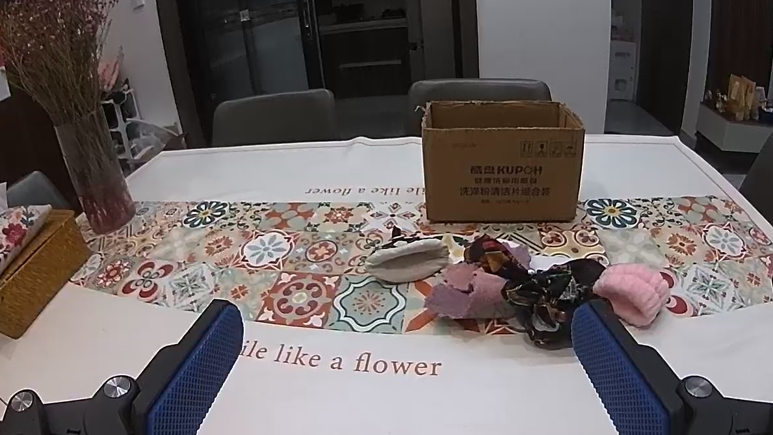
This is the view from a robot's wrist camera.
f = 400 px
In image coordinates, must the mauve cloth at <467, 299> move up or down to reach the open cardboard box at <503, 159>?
up

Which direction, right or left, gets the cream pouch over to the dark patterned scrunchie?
right

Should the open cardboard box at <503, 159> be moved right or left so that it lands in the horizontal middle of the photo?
left

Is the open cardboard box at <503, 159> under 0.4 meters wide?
yes

